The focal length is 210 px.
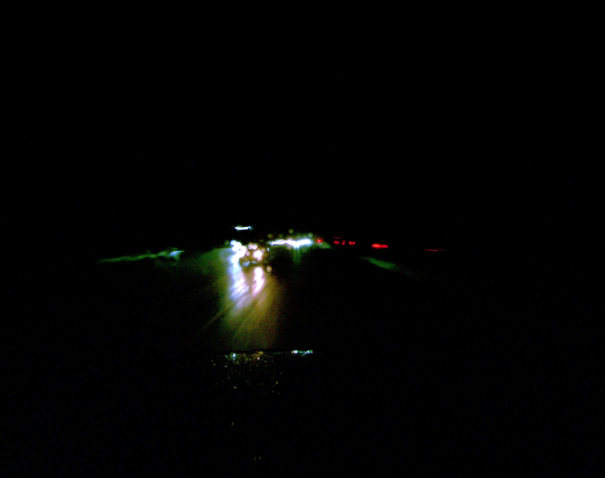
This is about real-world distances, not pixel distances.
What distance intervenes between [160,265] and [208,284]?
1051 centimetres

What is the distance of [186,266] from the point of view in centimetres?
1498

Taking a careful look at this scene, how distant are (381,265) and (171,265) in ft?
50.7

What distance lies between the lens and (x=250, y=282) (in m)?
8.67

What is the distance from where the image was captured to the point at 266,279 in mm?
9065

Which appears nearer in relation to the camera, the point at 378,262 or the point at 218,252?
the point at 378,262

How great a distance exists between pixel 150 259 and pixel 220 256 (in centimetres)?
677

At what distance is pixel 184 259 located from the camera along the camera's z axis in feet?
69.0

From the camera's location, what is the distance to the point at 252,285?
8.00 meters

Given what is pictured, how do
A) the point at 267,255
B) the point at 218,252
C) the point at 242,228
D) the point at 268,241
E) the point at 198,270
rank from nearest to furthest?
the point at 198,270
the point at 267,255
the point at 242,228
the point at 218,252
the point at 268,241

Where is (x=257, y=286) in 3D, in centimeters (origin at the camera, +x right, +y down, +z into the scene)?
(-168, 165, 780)

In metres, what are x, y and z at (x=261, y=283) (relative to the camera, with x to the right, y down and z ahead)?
(-1.65, 1.67, 8.33)

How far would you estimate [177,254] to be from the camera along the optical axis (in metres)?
21.2

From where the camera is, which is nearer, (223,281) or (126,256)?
(223,281)

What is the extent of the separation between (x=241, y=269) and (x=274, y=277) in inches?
139

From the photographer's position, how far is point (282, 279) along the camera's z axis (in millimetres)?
8834

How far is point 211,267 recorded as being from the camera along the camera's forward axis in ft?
46.6

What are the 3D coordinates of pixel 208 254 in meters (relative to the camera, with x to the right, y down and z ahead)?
(-12.52, 1.74, 28.05)

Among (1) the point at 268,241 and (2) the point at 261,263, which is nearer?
(2) the point at 261,263

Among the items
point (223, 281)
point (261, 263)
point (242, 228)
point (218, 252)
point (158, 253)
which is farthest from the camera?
point (218, 252)

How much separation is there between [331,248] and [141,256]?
18.6 meters

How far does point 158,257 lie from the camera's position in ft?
60.5

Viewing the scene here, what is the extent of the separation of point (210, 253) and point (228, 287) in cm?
2355
